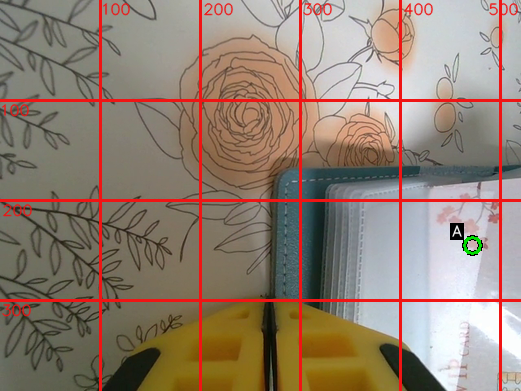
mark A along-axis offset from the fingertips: 0.021 metres
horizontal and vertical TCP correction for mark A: 0.070 metres to the right; 0.009 metres up
